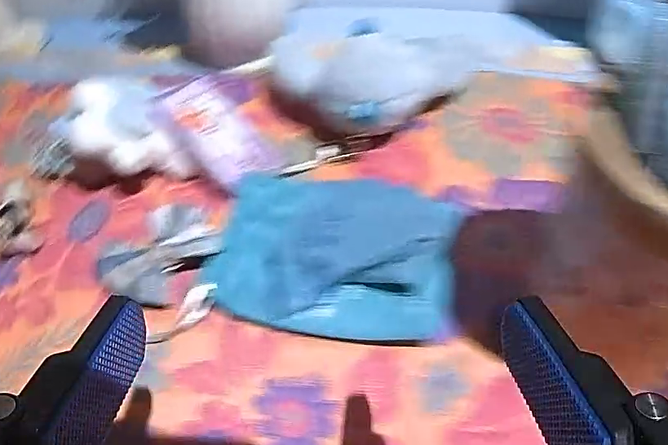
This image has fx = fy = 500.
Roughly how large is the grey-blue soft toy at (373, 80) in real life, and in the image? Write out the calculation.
Real size ~ 13.7 cm
Endpoints: (272, 80), (468, 80)
Size in the image = 468 - 272 = 196 px
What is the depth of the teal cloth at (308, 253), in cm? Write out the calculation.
Real size ~ 12.0 cm
Endpoints: (223, 243), (451, 271)
Size in the image = sqrt((451 - 223)**2 + (271 - 243)**2) = 230 px
Distance = focal length * real size / size in the image = 500 * 12.0 / 230 = 26.1 cm
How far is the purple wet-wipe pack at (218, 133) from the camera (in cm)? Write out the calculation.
Real size ~ 4.0 cm
Endpoints: (194, 155), (241, 114)
Size in the image = sqrt((241 - 194)**2 + (155 - 114)**2) = 62 px
Distance = focal length * real size / size in the image = 500 * 4.0 / 62 = 32.3 cm
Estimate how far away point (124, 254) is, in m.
0.259
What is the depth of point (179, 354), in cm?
23.2
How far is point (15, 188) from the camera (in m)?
0.301
